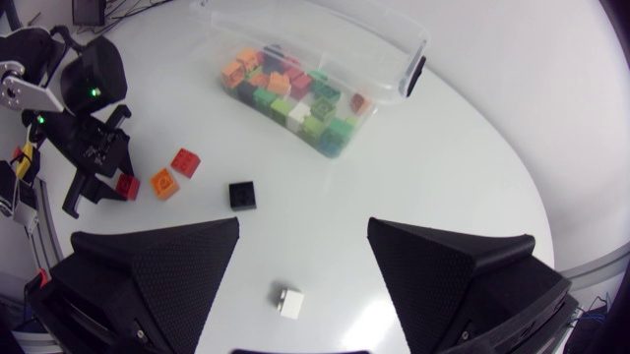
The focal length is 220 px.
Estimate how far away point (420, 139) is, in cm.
37.0
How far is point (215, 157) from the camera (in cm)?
30.9
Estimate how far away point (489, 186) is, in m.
0.348
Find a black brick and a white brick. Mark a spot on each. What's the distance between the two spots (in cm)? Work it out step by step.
Black brick: pixel (242, 195), depth ≈ 27.0 cm
White brick: pixel (286, 302), depth ≈ 21.0 cm
Difference across the image ≈ 12.6 cm
Depth difference = 27.0 − 21.0 = 6.0 cm
Total distance = √(difference across the image² + depth difference²) = √(12.6² + 6.0²) = 14.0 cm
